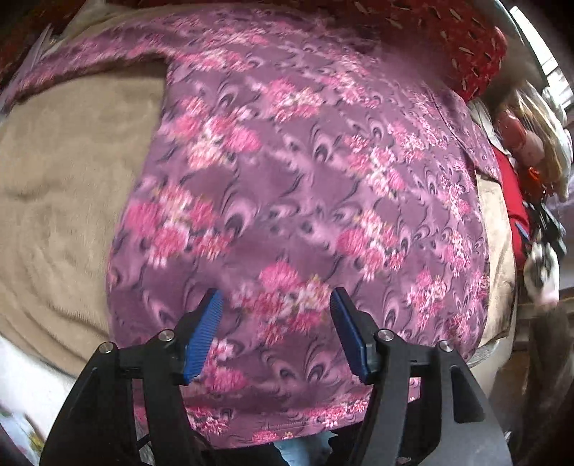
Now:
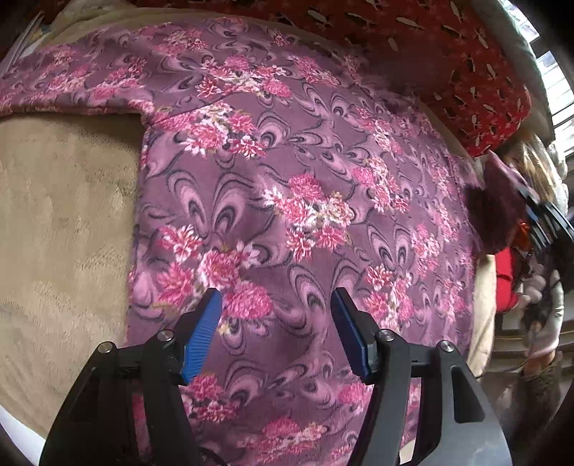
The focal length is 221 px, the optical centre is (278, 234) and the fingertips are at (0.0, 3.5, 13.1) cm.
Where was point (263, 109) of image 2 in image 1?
[249, 50]
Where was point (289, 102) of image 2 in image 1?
[268, 46]
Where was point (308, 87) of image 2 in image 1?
[283, 38]
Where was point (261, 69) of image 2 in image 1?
[246, 31]
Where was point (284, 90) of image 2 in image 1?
[264, 40]
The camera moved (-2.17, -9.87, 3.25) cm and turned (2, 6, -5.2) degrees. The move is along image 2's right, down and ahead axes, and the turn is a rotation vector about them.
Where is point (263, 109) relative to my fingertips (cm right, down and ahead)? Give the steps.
In image 1: (249, 50)
Lens distortion: too large to triangulate
Estimated depth ≈ 14.8 cm
Right of the camera ≈ -1.1 cm
Down from the camera ≈ -9.5 cm
Offset = (right, down, depth) - fingertips = (-1.1, -9.5, 14.8) - (0.0, 3.5, 13.1) = (-1.1, -13.0, 1.7) cm
Between the fingers? no
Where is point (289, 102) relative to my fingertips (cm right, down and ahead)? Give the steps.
In image 1: (268, 46)
Lens distortion: too large to triangulate
Estimated depth ≈ 16.0 cm
Right of the camera ≈ 0.9 cm
Down from the camera ≈ -11.1 cm
Offset = (right, down, depth) - fingertips = (0.9, -11.1, 16.0) - (0.0, 3.5, 13.1) = (0.9, -14.6, 2.9) cm
Between the fingers? no
